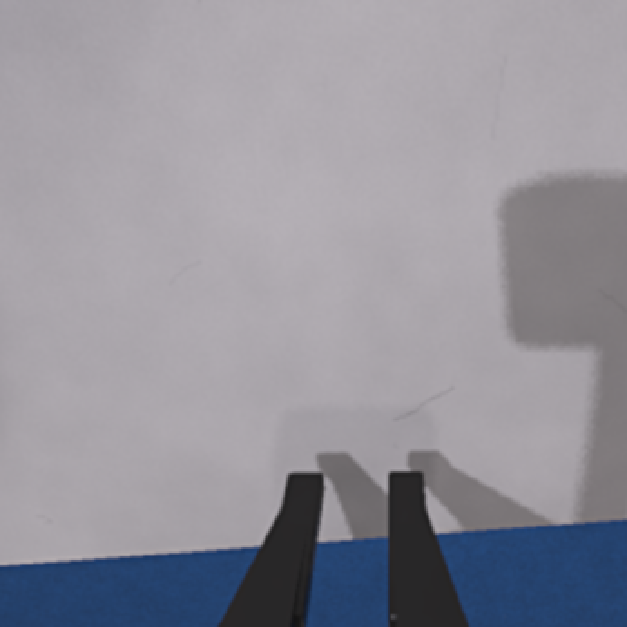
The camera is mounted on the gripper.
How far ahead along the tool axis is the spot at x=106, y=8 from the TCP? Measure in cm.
1.5
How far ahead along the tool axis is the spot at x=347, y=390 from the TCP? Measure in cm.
1.5
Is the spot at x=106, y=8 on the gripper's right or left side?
left
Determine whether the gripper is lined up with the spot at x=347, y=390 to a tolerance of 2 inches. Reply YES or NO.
YES.
